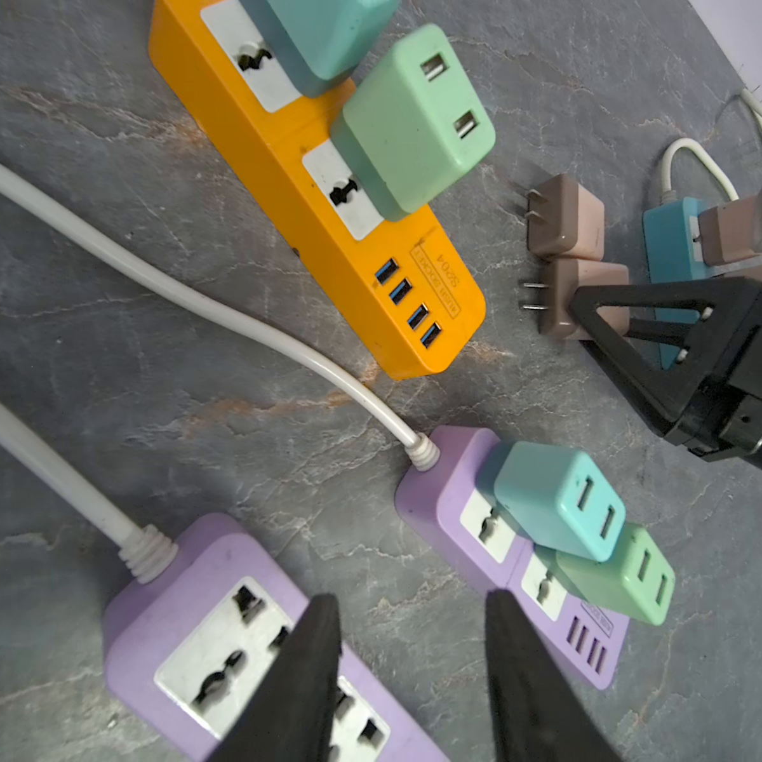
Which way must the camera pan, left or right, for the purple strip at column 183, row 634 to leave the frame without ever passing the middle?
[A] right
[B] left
[A]

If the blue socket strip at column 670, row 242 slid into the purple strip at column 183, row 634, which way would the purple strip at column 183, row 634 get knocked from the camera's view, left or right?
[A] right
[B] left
[B]

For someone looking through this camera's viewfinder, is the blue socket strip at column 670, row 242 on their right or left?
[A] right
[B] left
[A]

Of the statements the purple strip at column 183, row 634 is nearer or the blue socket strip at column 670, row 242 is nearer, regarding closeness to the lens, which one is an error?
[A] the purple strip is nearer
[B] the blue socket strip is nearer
[B]

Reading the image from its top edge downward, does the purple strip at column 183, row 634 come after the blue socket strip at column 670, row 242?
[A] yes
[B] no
[A]

